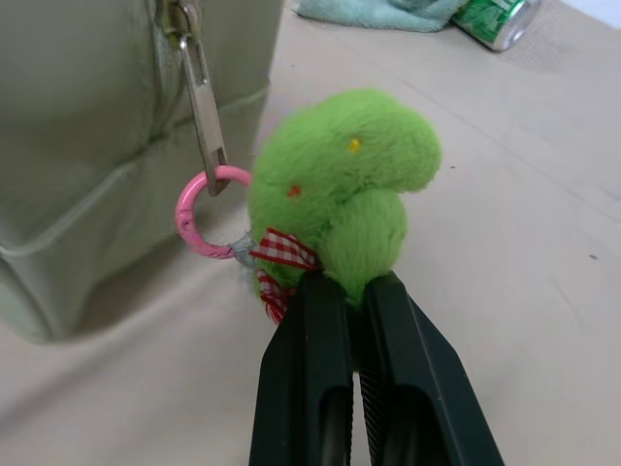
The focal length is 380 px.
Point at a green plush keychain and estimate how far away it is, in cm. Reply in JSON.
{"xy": [344, 185], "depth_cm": 8.0}
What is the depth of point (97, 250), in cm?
13.1
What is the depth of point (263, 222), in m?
0.09
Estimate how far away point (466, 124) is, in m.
0.28
